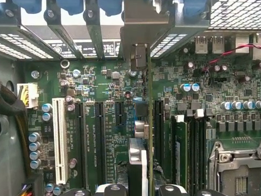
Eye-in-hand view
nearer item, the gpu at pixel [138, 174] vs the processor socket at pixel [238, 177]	The gpu
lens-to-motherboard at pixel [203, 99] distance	0.231 m
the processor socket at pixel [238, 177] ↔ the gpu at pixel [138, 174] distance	0.163 m
